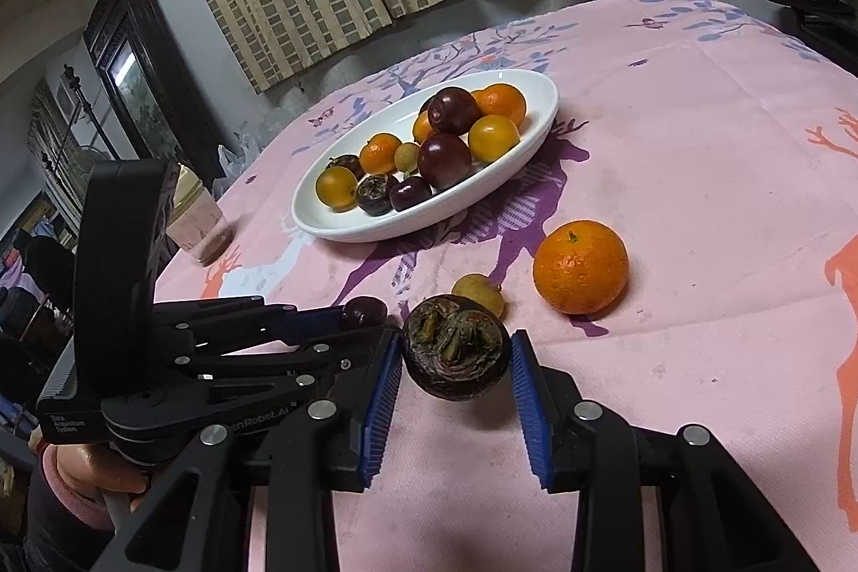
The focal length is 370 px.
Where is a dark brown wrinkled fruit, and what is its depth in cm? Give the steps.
Location: (455, 343)
Opposite edges: (404, 349), (509, 346)
Size in the image = √((509 - 404)² + (349 - 346)²) = 105 px
Physical size ≈ 3.3 cm
Distance = focal length × physical size / size in the image = 370 × 3.3 / 105 = 11.6 cm
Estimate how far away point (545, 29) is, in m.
0.565
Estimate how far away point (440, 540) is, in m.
0.106
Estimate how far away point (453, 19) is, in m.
1.063
